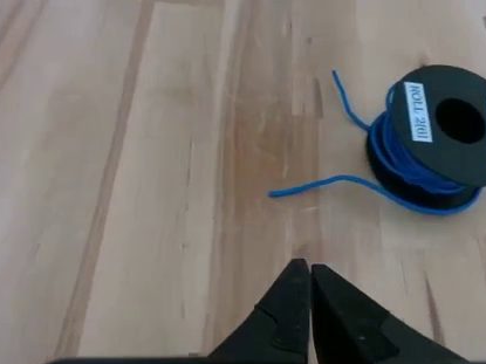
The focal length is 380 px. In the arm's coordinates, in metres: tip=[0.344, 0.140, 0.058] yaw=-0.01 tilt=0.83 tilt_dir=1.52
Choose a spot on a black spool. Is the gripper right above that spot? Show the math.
Black spool: pixel (466, 111)
Where the gripper would land: (292, 320)
Offset right in the picture ≈ 0.083 m
Offset up in the picture ≈ 0.092 m
Picture right, in the arm's axes = (cos(yaw), sin(yaw)) = (cos(-0.01), sin(-0.01)) = (1.000, -0.010)
Picture up, in the arm's axes = (-sin(yaw), cos(yaw)) = (0.010, 1.000)
Move = offset right · picture right + offset up · picture up = 0.083 · (1.000, -0.010) + 0.092 · (0.010, 1.000) = (0.084, 0.091) m
Target = tip + move = (0.344, 0.140) + (0.084, 0.091) = (0.428, 0.231) m
Distance to move = √(0.084² + 0.091²) = 0.124 m
Lined up (within 0.02 m)? 0.124 ≥ 0.02, so no
